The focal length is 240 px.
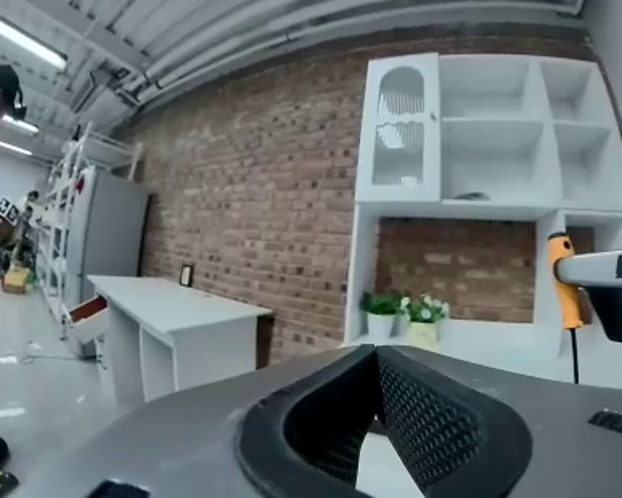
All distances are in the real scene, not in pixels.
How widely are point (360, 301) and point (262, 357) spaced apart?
0.78m

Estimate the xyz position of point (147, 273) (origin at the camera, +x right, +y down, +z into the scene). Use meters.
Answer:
(-1.451, 0.234, 2.059)

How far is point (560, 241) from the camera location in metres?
0.16

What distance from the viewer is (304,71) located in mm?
1429

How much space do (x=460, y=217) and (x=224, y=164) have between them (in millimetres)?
1541

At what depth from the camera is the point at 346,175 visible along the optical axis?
1211 millimetres

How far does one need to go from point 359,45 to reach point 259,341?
1.93 m

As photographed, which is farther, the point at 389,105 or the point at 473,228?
the point at 473,228

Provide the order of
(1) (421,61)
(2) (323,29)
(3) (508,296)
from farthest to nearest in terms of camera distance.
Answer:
(2) (323,29)
(3) (508,296)
(1) (421,61)

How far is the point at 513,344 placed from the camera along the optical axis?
0.70m

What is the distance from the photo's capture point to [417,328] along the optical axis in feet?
2.69

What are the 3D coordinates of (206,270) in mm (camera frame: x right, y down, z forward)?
(-705, 150, 1651)

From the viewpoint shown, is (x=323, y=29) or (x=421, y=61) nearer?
(x=421, y=61)

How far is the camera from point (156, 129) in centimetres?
231.6

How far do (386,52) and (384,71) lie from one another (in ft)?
1.94

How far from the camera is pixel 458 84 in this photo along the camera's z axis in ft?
2.67

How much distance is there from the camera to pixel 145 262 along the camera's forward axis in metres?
2.09

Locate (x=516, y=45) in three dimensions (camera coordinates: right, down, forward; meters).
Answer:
(1.082, -1.144, 0.763)

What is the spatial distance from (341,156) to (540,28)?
1502mm

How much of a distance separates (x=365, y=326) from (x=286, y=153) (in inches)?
41.81

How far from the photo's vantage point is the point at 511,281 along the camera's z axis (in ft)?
2.62

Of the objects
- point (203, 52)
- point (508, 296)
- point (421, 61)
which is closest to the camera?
point (421, 61)

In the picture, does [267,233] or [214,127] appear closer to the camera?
[267,233]
